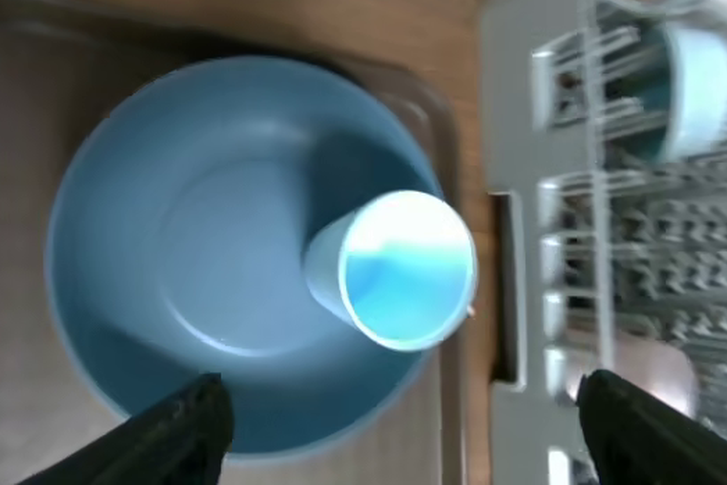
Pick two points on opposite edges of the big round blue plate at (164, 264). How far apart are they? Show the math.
Physical span ≈ 17.4 cm
Edges: (228, 383), (259, 58)
Apparent span = √((259 - 228)² + (383 - 58)²) = 326 px
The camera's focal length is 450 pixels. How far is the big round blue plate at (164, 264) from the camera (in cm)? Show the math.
Depth = focal length × physical span / apparent span = 450 × 17.4 / 326 = 24.0 cm
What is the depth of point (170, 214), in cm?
24.2
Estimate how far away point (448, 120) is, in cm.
34.7
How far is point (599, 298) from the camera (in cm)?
28.7
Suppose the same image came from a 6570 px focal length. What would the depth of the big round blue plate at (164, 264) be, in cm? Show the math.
Depth = focal length × physical span / apparent span = 6570 × 17.4 / 326 = 350.7 cm
